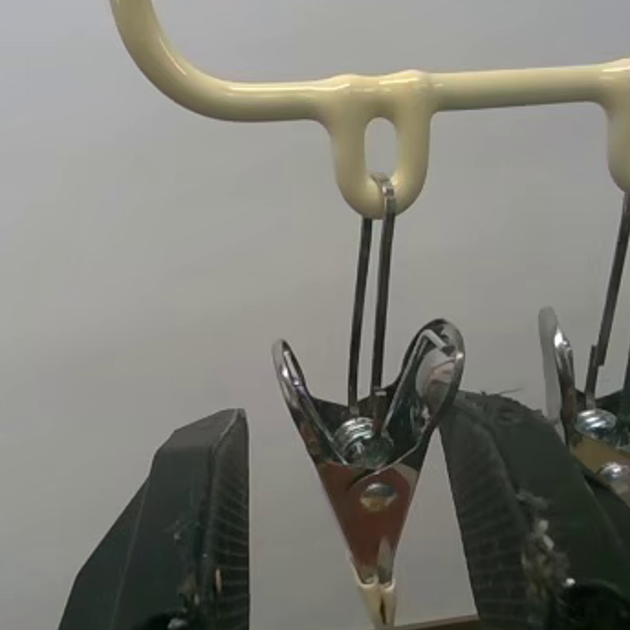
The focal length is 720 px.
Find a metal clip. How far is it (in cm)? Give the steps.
Pixel: (367, 444)
Edges: (300, 434), (462, 370)
Size in pixels = √((462 − 300)² + (434 − 370)²) = 174 px
True size ≈ 2.8 cm
Depth = focal length × true size / size in pixels = 720 × 2.8 / 174 = 11.6 cm
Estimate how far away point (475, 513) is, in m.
0.091
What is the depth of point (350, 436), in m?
0.114
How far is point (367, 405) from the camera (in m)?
0.126
